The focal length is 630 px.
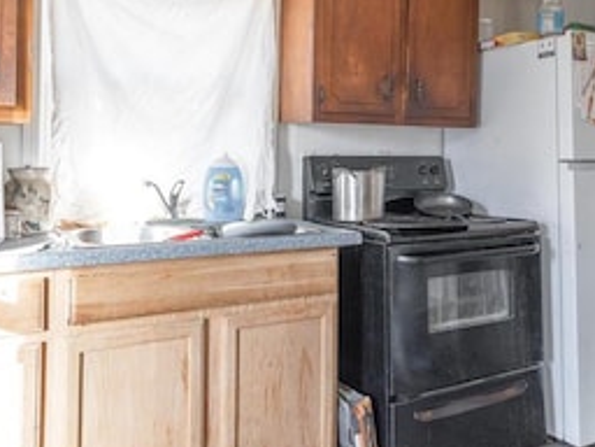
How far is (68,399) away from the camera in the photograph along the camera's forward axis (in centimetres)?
186

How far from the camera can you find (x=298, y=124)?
2.80 m

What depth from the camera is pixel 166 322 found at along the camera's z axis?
1.98 meters

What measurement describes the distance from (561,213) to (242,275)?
1.40 m

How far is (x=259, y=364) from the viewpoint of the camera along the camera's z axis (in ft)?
7.07

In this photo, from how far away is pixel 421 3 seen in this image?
2.74m

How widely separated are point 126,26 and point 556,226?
6.31 ft

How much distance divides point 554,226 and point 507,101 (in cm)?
61

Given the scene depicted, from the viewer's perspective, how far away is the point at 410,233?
2388 mm

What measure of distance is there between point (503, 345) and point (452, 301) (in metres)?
0.30

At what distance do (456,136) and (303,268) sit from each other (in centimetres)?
136

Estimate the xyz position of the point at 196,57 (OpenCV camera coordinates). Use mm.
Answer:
(-402, -677, 2486)

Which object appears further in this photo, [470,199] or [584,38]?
[470,199]

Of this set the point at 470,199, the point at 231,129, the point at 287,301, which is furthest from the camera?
the point at 470,199

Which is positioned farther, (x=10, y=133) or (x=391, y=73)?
(x=391, y=73)

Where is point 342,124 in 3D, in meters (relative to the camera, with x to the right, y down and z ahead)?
(0.20, -0.44, 2.72)

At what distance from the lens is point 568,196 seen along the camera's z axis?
101 inches

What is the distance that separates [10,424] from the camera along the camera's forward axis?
5.92ft

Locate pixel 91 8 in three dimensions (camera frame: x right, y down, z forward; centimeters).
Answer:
(-76, -81, 229)

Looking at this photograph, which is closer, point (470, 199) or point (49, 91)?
point (49, 91)

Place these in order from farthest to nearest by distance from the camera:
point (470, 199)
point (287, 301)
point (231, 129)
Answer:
1. point (470, 199)
2. point (231, 129)
3. point (287, 301)

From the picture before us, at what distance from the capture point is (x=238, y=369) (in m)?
2.12

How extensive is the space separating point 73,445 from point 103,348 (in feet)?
0.90
